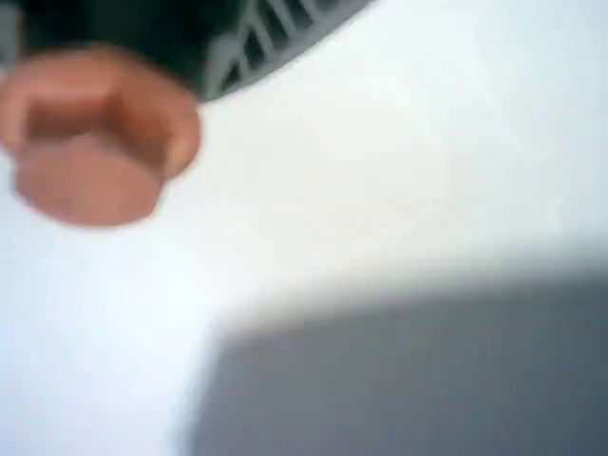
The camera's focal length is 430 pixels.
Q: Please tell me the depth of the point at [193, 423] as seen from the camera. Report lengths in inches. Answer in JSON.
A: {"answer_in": 7.4}
